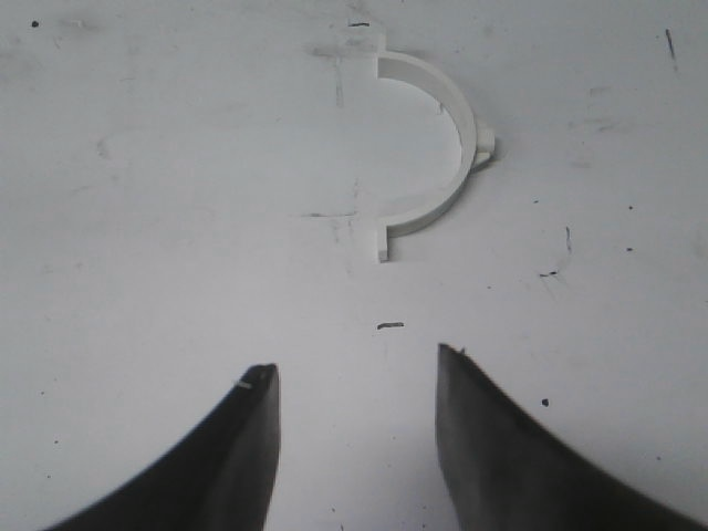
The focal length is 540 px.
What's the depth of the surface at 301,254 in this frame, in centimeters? roughly 33.4 centimeters
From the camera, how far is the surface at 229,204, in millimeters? roughly 346 millimeters
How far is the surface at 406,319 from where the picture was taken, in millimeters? roughly 319 millimeters
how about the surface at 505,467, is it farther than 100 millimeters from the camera no
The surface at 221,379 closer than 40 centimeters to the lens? yes
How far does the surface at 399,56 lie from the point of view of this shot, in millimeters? roughly 359 millimeters
